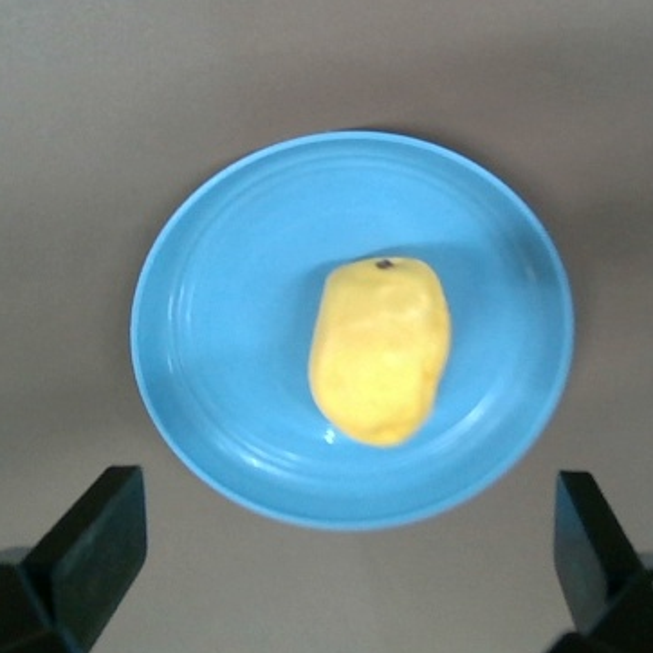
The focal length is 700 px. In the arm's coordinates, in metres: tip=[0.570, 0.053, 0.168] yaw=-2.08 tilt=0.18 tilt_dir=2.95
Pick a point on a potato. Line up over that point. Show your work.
Potato: pixel (383, 350)
Where the gripper would land: (355, 288)
Error right in the picture ≈ 0.011 m
Error up in the picture ≈ -0.025 m
Picture right, in the arm's axes = (cos(yaw), sin(yaw)) = (cos(-2.08), sin(-2.08)) = (-0.487, -0.873)
Picture up, in the arm's axes = (-sin(yaw), cos(yaw)) = (0.873, -0.487)
Move = error right × picture right + error up × picture up = 0.011 × (-0.487, -0.873) + (-0.025) × (0.873, -0.487) = (-0.027, 0.003) m
Goal = tip + move = (0.570, 0.053) + (-0.027, 0.003) = (0.543, 0.056) m
Distance to move = √((-0.027)² + 0.003²) = 0.027 m
Lined up already (within 0.02 m)? 0.027 ≥ 0.02, so no
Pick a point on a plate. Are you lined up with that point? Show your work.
Plate: pixel (210, 320)
Where the gripper would land: (355, 288)
Error right in the picture ≈ -0.068 m
Error up in the picture ≈ -0.026 m
Picture right, in the arm's axes = (cos(yaw), sin(yaw)) = (cos(-2.08), sin(-2.08)) = (-0.487, -0.873)
Picture up, in the arm's axes = (-sin(yaw), cos(yaw)) = (0.873, -0.487)
Move = error right × picture right + error up × picture up = -0.068 × (-0.487, -0.873) + (-0.026) × (0.873, -0.487) = (0.010, 0.072) m
Goal = tip + move = (0.570, 0.053) + (0.010, 0.072) = (0.580, 0.125) m
Distance to move = √(0.010² + 0.072²) = 0.073 m
Lined up (within 0.02 m)? 0.073 ≥ 0.02, so no
